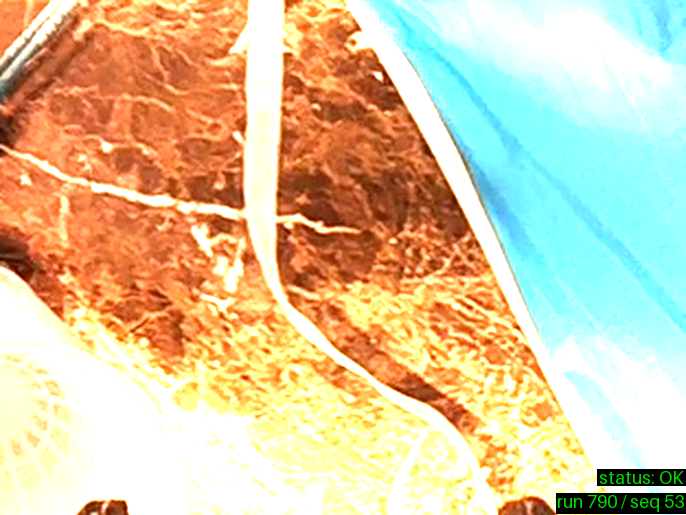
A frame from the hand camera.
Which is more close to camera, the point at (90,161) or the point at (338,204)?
the point at (338,204)
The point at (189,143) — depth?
0.402m
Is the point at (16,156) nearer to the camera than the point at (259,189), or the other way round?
the point at (259,189)
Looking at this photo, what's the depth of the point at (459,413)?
0.314m
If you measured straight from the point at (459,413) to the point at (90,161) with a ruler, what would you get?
0.262m
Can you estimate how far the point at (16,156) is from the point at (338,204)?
0.241m
